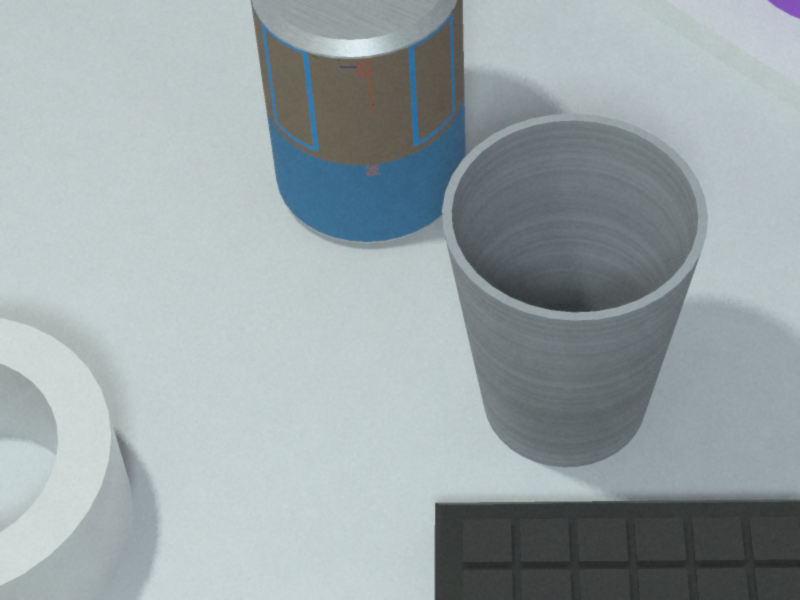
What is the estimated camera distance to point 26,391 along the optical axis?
2.156ft

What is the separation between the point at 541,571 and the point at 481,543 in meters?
0.022

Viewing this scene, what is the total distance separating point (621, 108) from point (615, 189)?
133mm

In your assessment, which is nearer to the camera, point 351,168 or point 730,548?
point 730,548

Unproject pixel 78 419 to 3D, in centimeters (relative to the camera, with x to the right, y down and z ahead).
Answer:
(-10.6, 3.9, 63.6)

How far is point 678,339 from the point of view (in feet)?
2.309

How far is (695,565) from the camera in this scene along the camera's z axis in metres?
0.633

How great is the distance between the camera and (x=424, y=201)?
721 millimetres

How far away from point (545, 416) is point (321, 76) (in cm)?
13.9

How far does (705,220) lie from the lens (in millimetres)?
602

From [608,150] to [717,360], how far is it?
0.106 meters

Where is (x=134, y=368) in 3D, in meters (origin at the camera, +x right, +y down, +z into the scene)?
(-0.097, 0.025, 0.706)

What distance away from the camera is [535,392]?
0.628 m

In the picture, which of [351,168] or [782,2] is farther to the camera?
[782,2]

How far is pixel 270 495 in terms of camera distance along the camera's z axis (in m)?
0.672

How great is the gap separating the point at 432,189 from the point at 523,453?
0.109 meters

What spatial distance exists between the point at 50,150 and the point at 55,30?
0.067m

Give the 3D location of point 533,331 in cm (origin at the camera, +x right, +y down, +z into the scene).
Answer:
(4.1, 1.0, 59.3)

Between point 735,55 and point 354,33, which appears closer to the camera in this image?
point 354,33

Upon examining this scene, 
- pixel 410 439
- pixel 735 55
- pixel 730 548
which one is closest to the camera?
pixel 730 548

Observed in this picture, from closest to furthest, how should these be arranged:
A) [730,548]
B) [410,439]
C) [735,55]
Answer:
[730,548] < [410,439] < [735,55]

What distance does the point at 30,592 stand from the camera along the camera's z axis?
0.612m

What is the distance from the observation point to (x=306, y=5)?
0.658 meters
